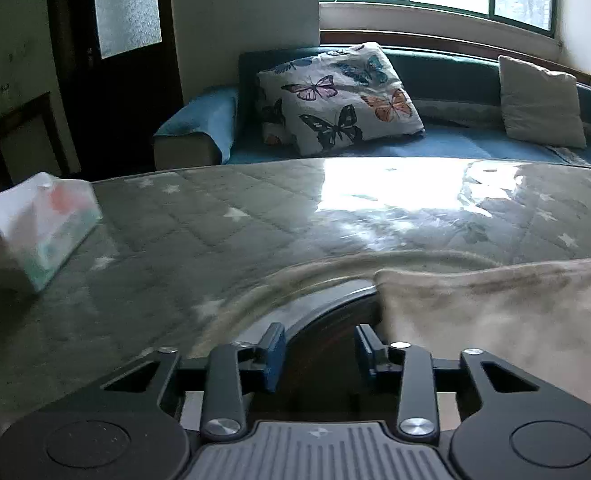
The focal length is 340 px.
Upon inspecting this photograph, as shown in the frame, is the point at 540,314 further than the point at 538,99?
No

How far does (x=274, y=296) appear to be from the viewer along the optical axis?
0.784 ft

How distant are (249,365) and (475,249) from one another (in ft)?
0.767

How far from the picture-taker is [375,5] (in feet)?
6.170

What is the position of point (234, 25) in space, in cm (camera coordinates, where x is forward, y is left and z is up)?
(148.7, 34.0, 113.2)

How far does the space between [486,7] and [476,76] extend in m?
1.182

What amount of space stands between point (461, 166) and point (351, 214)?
0.189 m

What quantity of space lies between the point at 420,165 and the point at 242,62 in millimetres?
1431

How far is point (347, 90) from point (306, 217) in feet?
3.893

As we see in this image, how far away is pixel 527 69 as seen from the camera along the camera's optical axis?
52.43 inches

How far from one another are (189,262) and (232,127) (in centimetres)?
121.3

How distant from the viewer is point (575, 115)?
1350mm

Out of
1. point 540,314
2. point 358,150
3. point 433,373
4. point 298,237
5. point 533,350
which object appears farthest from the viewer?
point 358,150

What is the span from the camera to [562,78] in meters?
1.302

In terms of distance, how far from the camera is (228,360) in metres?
0.094

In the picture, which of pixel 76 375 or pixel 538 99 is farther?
pixel 538 99

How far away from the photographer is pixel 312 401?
0.173m

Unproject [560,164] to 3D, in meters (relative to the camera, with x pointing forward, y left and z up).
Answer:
(0.395, -0.412, 0.125)

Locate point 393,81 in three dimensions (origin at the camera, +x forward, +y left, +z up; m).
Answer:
(1.360, -0.435, 0.729)

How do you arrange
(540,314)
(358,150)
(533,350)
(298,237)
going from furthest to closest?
(358,150)
(298,237)
(540,314)
(533,350)

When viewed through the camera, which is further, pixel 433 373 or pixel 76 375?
pixel 76 375

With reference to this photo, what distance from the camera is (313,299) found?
0.235m

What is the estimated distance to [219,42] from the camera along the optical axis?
1.537 meters
